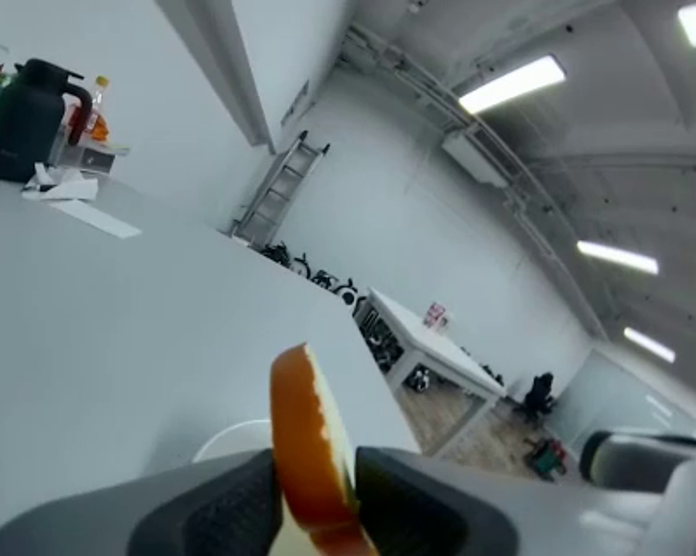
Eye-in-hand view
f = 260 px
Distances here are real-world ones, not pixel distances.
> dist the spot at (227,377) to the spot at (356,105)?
about 3837 millimeters
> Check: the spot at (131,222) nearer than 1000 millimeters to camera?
yes
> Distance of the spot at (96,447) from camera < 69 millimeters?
no
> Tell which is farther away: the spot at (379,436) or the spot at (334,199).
the spot at (334,199)
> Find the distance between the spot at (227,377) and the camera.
about 215 millimeters
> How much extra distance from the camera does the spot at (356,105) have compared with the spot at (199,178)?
about 1612 millimeters
